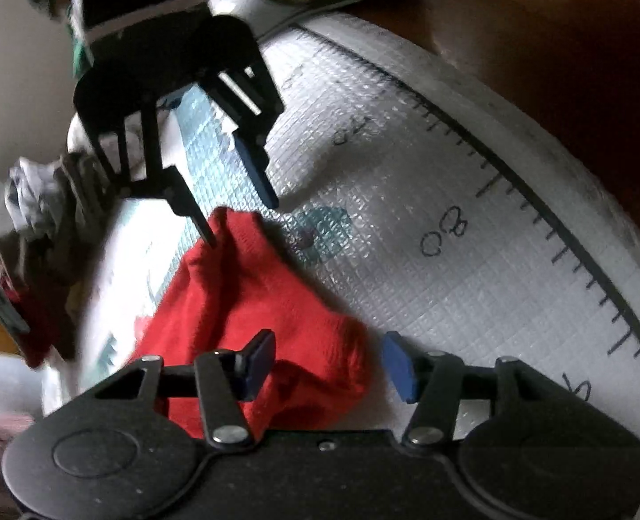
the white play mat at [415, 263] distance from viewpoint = 6.5 in.
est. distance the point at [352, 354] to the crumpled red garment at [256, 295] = 3.4 in.
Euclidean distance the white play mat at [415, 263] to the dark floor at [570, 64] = 6.3 in.
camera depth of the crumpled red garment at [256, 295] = 8.6 in.
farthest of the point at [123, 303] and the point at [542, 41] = The point at [123, 303].
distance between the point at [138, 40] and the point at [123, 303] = 13.6 in.
